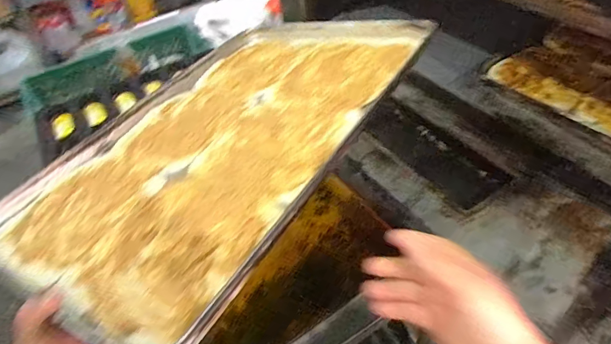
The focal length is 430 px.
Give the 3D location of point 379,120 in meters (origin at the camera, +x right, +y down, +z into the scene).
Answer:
(0.158, -0.111, 0.908)

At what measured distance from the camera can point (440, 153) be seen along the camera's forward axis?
824 millimetres

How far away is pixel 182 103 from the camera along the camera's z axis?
2.326 ft

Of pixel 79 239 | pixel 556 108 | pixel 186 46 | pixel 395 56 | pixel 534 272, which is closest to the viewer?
pixel 79 239

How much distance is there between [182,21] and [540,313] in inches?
62.16

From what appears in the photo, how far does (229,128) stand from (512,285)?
1.434 feet

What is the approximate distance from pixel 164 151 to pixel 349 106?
25.7 cm

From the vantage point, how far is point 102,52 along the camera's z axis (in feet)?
5.230

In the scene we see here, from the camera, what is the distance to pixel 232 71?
76.1 centimetres

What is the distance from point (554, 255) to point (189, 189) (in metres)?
0.496

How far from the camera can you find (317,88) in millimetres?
628

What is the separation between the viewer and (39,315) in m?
0.372

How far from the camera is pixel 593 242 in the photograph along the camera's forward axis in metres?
0.598

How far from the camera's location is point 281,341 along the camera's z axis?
77.2 centimetres

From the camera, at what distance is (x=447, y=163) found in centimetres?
81.2

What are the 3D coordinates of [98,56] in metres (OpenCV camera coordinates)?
(-0.756, -0.423, 1.589)

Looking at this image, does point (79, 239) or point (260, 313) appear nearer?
point (79, 239)

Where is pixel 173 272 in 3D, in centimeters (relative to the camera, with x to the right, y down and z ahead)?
(-12.2, 9.3, 40.5)

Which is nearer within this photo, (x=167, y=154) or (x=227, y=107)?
(x=167, y=154)

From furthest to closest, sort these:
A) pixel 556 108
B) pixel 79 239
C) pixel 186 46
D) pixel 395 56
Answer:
pixel 186 46 > pixel 556 108 > pixel 395 56 > pixel 79 239

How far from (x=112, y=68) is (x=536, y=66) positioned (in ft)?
4.703

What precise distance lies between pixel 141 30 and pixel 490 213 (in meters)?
1.463
